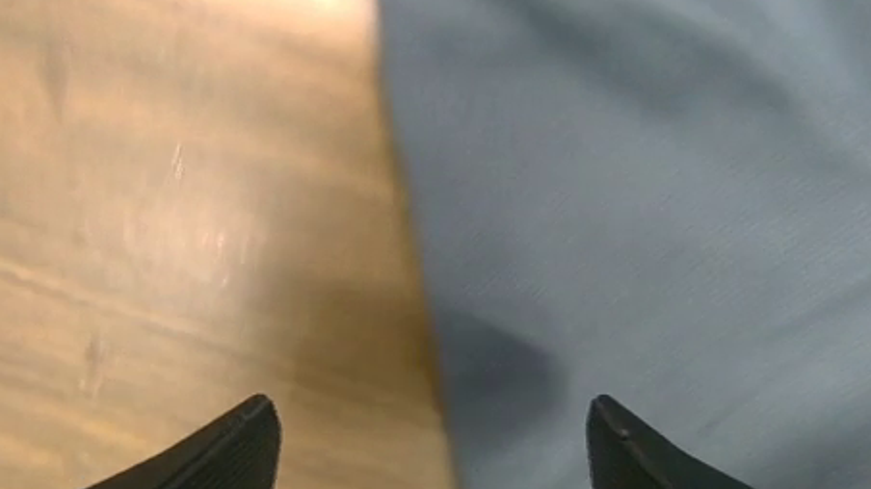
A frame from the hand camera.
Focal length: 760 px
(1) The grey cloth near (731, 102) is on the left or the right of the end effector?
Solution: right
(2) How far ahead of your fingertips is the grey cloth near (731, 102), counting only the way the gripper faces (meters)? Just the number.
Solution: 0.045
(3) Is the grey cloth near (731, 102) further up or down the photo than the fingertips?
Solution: up
